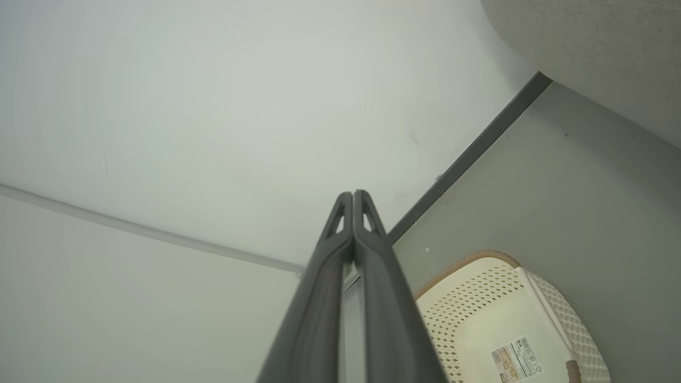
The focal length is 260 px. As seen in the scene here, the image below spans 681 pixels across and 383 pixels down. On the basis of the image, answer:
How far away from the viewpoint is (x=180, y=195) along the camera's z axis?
0.71 meters

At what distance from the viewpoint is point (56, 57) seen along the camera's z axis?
471 millimetres

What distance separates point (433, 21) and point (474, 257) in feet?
1.36

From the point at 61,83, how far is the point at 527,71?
0.95m

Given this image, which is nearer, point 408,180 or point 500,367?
point 500,367

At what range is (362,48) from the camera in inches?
19.49

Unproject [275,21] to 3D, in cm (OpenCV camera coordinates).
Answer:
(-11.4, -29.9, 46.0)

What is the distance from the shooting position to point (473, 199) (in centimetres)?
63.8

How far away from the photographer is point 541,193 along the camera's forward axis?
496 millimetres

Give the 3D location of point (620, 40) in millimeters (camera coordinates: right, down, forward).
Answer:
(226, -121, 198)

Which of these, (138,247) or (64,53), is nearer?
(64,53)

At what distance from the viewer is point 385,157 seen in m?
0.66

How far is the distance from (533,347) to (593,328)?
8.9 centimetres

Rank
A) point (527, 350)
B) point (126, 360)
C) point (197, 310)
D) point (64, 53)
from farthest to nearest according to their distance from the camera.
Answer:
point (197, 310), point (126, 360), point (64, 53), point (527, 350)

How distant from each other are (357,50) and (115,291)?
80.1 cm

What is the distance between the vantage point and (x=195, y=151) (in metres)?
0.63

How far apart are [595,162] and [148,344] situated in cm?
99.0

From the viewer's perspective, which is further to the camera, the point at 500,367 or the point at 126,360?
the point at 126,360

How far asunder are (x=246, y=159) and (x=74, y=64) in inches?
14.50

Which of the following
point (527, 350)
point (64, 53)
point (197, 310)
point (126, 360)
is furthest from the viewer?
point (197, 310)

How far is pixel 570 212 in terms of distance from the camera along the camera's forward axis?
0.44m

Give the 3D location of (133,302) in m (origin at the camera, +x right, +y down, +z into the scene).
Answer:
(-0.517, 0.283, 0.643)

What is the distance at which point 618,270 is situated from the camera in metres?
0.36
